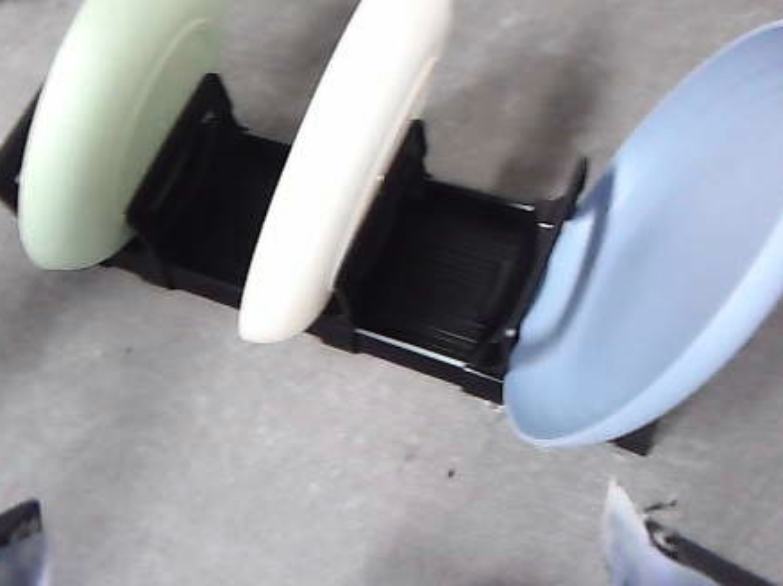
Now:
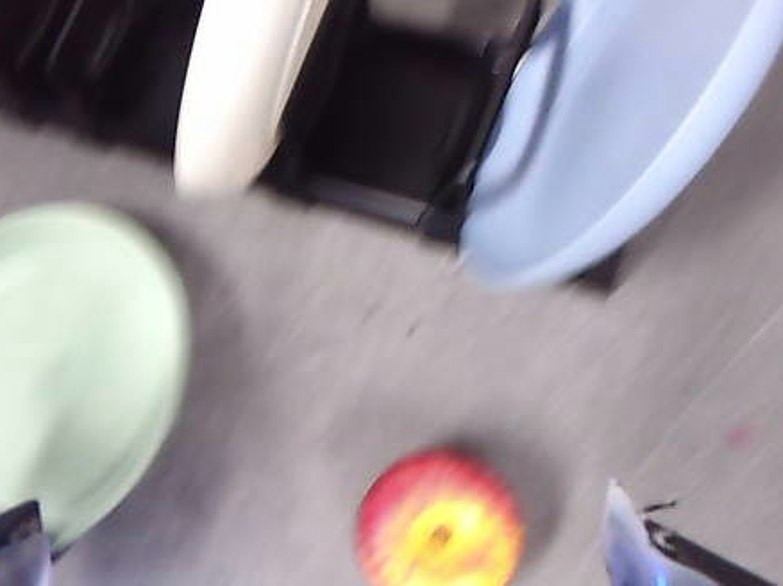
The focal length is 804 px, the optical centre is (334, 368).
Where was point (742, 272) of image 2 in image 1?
[780, 440]
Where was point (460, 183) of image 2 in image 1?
[504, 335]
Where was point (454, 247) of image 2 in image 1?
[497, 394]
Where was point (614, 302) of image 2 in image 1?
[647, 464]
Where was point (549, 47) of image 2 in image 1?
[591, 215]
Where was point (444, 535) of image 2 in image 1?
out of view
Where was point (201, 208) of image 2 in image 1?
[255, 346]
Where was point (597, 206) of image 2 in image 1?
[634, 382]
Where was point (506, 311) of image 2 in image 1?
[544, 464]
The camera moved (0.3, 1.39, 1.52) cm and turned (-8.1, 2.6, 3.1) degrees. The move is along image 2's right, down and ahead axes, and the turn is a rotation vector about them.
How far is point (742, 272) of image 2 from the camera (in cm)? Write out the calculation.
Same point in image 1: (780, 440)
Lens distortion: small
Corrected for the turn = (780, 440) rotated by (8.1, -2.6, -3.1) degrees = (733, 303)
Shift in y = 303 - 272 = 31 px
Pixels from centre = 303 - 368 = -65 px
Depth = (focal length * move down - pixels from centre * move ahead) / shift = (804 * 1.39 - (-65) * 1.52) / 31 = (1117.56 - (-98.8)) / 31 = 1216.36 / 31 = 39.2 cm
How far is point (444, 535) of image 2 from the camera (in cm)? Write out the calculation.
Same point in image 1: out of view, so can't triangulate
Depth by eye ~ 32.9 cm
